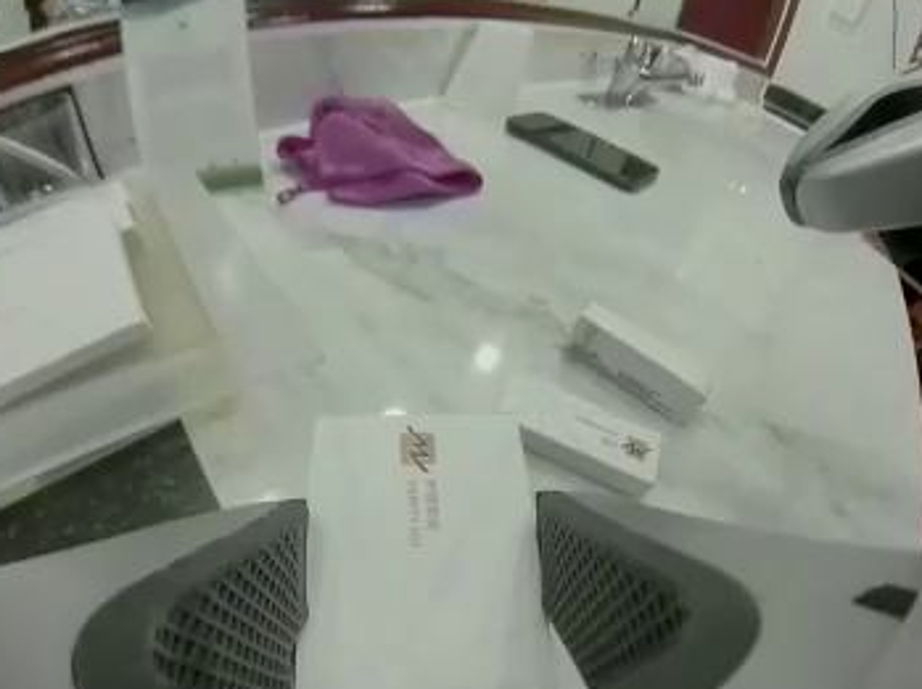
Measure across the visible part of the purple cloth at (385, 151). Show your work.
Actual size: about 14.4 cm
Edge pixels: (278, 151), (447, 151)
Apparent size = 447 - 278 = 169 px
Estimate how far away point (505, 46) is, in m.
0.430
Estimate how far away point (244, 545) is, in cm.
7.9
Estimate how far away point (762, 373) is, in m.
0.202
